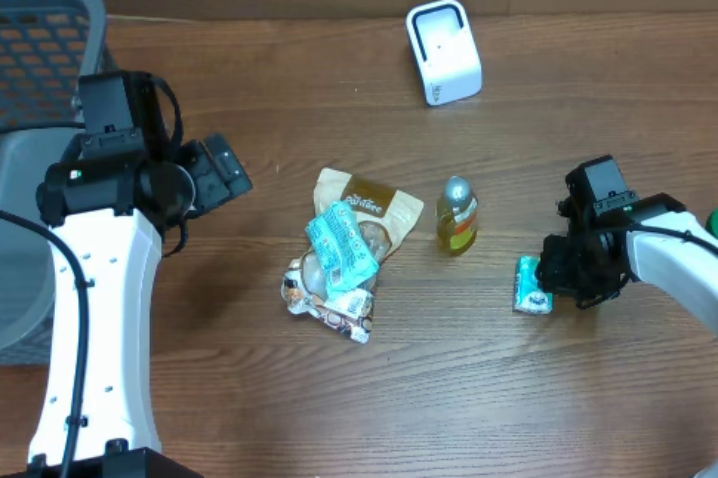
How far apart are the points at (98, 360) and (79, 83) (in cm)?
24.5
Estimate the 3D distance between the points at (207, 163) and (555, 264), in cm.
41.0
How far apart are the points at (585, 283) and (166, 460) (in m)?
0.518
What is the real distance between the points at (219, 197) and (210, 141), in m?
0.065
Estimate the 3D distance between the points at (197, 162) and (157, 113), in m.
0.096
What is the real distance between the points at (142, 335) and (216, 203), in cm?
23.8
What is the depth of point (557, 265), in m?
0.819
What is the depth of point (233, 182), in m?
0.701
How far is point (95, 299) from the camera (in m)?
0.446
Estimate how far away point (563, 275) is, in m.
0.817
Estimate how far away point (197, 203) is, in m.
0.679
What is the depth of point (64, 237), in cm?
47.0
